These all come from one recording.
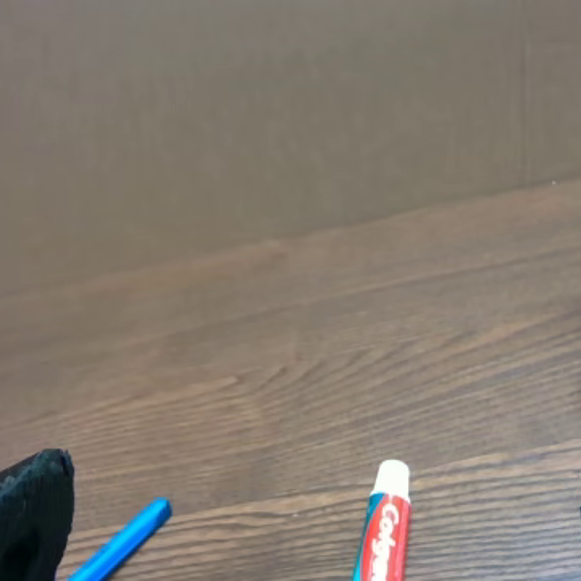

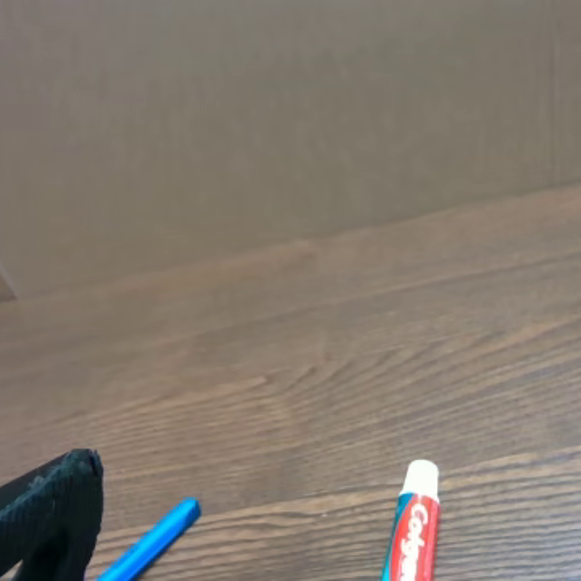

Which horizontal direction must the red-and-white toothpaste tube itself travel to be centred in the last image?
Left
